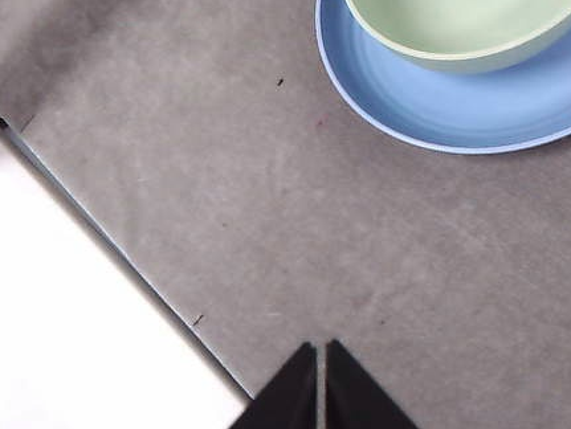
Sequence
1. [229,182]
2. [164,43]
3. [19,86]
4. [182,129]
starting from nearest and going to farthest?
[229,182]
[182,129]
[164,43]
[19,86]

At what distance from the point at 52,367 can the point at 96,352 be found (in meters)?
0.04

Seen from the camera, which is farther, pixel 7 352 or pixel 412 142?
pixel 7 352

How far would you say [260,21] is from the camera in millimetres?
405

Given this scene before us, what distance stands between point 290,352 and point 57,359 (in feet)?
0.54

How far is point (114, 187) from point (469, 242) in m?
0.24

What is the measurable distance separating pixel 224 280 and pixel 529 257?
0.17 meters

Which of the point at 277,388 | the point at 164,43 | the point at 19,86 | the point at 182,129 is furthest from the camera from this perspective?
the point at 19,86

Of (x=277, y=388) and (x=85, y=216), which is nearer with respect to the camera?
(x=277, y=388)

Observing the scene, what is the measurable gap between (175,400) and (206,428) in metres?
0.03

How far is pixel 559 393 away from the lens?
0.27 meters

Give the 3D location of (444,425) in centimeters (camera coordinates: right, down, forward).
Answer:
(7.8, 10.4, 29.2)

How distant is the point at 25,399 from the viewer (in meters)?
0.40

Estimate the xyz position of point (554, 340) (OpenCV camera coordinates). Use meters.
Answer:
(0.129, 0.061, 0.280)

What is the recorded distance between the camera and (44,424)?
0.39m

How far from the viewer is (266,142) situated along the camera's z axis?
37.9 centimetres

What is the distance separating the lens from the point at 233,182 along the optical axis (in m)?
0.38

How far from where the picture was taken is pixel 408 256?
12.67 inches

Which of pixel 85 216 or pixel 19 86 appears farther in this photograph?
pixel 19 86

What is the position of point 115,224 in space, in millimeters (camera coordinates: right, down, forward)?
(-114, 7, 410)

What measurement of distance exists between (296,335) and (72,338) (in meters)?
0.16

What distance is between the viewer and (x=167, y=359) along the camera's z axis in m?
0.36

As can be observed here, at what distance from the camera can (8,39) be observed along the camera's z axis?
505mm
